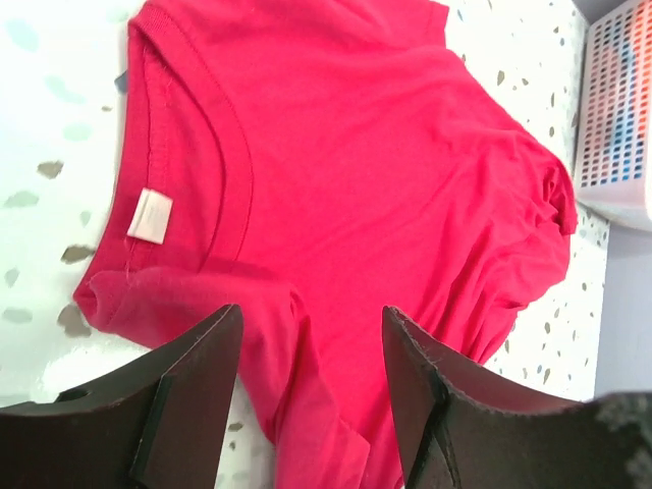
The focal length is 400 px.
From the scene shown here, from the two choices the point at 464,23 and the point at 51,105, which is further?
the point at 464,23

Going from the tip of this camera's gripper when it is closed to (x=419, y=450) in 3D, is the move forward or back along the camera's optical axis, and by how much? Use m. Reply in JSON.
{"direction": "back", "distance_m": 0.059}

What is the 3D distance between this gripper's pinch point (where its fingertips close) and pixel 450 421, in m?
0.086

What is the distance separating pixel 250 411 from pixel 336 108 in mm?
229

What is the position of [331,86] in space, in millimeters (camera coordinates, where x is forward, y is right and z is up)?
(301, -1, 123)

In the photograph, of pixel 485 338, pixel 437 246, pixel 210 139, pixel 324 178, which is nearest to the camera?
pixel 210 139

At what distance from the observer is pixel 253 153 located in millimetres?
264

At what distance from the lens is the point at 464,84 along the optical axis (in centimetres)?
39.5

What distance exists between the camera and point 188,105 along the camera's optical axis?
0.239 metres

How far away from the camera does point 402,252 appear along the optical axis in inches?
14.03

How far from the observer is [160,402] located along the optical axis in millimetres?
75

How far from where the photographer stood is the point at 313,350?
27.6 cm

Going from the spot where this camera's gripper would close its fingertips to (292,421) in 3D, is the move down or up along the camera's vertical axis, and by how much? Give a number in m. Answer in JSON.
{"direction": "down", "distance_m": 0.090}

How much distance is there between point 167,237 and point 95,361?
0.251 ft

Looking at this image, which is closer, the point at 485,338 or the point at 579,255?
the point at 485,338

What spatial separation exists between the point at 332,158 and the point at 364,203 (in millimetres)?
46

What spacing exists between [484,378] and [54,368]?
0.700 ft

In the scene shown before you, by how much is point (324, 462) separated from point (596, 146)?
0.554m

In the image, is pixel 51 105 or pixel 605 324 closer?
pixel 51 105

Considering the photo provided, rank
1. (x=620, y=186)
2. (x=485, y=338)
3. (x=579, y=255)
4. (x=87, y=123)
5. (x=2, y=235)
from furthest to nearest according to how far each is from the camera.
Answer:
(x=579, y=255) → (x=620, y=186) → (x=485, y=338) → (x=87, y=123) → (x=2, y=235)

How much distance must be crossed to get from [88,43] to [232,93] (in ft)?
0.266

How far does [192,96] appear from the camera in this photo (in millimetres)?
239

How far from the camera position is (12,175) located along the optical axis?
0.190 meters

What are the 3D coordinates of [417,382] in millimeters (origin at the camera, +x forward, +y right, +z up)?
(91, 19, -31)

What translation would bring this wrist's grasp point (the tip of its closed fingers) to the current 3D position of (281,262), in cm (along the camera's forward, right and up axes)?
(13.1, -2.7, 1.4)

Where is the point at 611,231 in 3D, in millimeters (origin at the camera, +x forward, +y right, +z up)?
(715, 509, 29)

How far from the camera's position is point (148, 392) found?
0.239 ft
